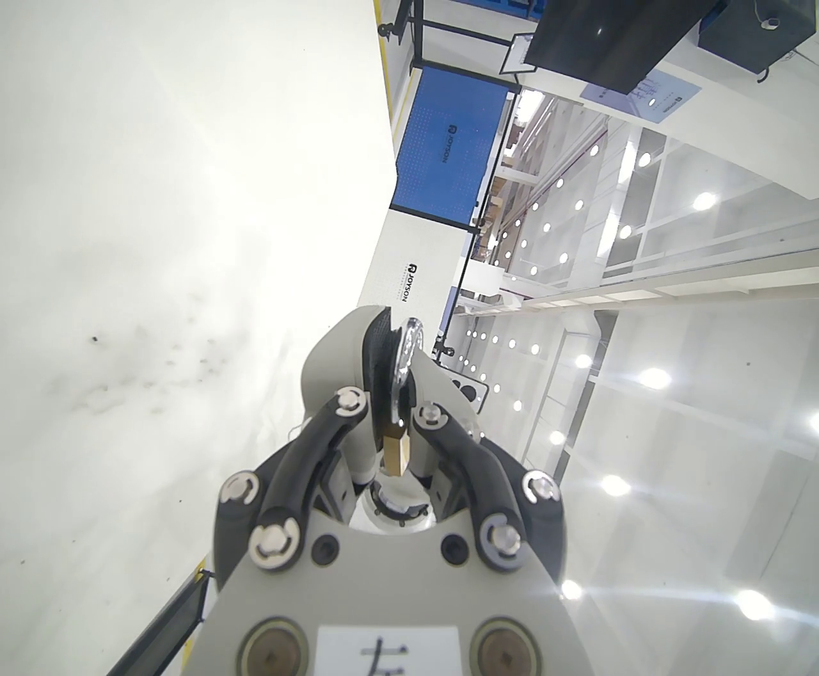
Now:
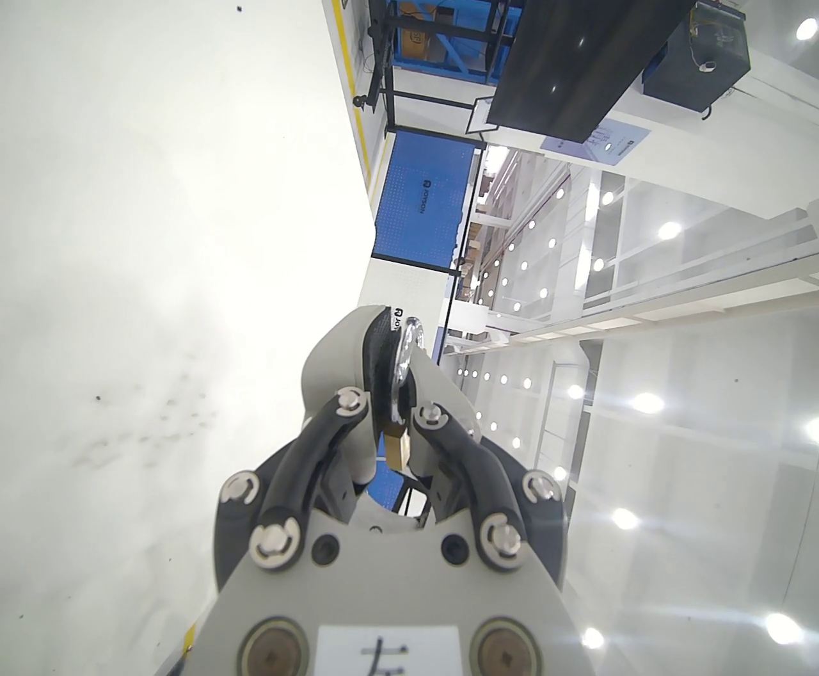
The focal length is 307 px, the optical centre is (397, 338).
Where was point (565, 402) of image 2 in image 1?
[571, 370]
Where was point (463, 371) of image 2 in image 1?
[472, 333]
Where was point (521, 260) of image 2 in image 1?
[543, 222]
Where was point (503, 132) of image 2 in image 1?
[541, 75]
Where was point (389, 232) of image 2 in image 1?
[408, 181]
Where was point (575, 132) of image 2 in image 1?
[619, 82]
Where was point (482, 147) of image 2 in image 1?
[516, 91]
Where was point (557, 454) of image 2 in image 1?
[556, 419]
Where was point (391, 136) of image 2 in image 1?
[417, 72]
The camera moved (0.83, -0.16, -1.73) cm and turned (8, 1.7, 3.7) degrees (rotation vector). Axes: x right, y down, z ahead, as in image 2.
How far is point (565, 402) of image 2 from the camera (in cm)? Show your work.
Match in image 1: (571, 370)
Lens distortion: small
With the camera's turn undone = (571, 370) rotated by (-8, -1.7, -3.7) degrees = (566, 402)
Shift in x = 566 - 565 = 1 px, too small to triangulate
Depth ≈ 519.0 cm
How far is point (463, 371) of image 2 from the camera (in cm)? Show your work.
Match in image 1: (472, 333)
Lens distortion: small
With the camera's turn undone = (472, 333) rotated by (-8, -1.7, -3.7) degrees = (464, 371)
Shift in x = 464 - 463 = 1 px, too small to triangulate
Depth ≈ 726.9 cm
